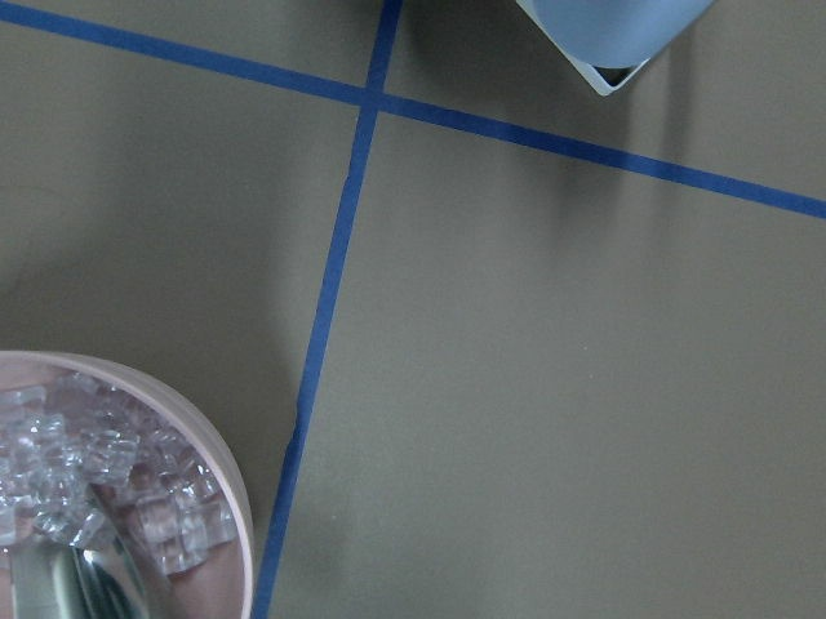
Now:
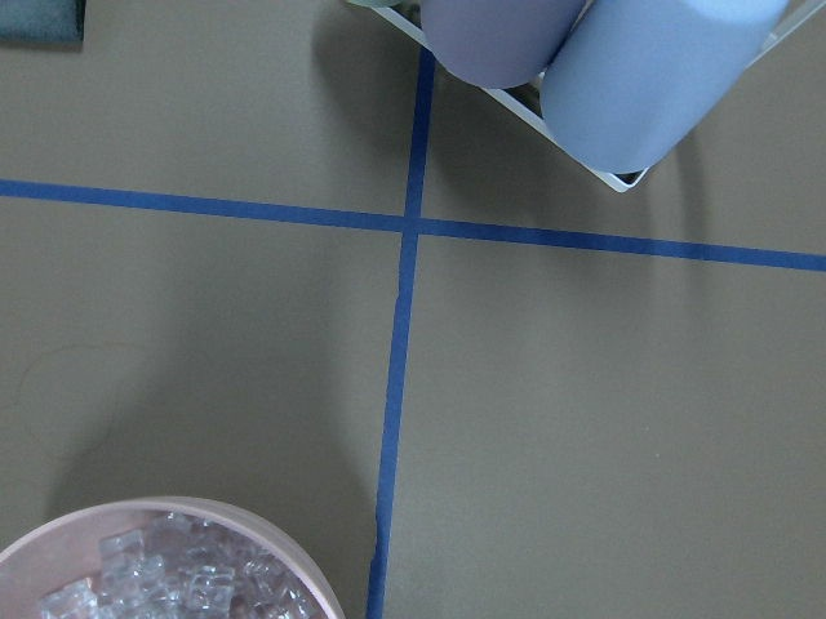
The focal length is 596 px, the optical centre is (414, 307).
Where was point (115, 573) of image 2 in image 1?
[9, 426]
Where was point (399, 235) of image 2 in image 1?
[357, 109]
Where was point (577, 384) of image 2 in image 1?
[522, 295]
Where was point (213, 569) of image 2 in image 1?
[118, 434]
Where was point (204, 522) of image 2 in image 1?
[112, 387]
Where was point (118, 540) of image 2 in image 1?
[18, 394]
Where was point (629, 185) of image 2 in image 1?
[612, 87]
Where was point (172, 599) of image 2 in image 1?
[70, 459]
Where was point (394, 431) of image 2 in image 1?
[326, 319]
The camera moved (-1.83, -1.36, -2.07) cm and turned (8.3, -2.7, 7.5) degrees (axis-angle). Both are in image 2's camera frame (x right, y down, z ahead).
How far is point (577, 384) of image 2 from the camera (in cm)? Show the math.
Same point in image 1: (522, 295)
Lens distortion: small
Corrected for the turn = (522, 295) rotated by (-8.3, 2.7, -7.5) degrees = (555, 366)
Shift in x = 555 − 577 = -22 px
Pixels from centre = 555 − 414 = 141 px
Depth = (focal length × move right − pixels from centre × move ahead) ÷ shift = (596 × (-1.83) − 141 × (-2.07)) ÷ (-22) = (-1090.68 − (-291.87)) ÷ (-22) = -798.81 ÷ (-22) = 36.3 cm
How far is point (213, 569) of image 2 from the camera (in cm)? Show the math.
Same point in image 1: (118, 434)
Lens distortion: small
Corrected for the turn = (118, 434) rotated by (-8.3, 2.7, -7.5) degrees = (164, 561)
Shift in x = 164 − 213 = -49 px
Pixels from centre = 164 − 414 = -250 px
Depth = (focal length × move right − pixels from centre × move ahead) ÷ shift = (596 × (-1.83) − (-250) × (-2.07)) ÷ (-49) = (-1090.68 − 517.5) ÷ (-49) = -1608.18 ÷ (-49) = 32.8 cm
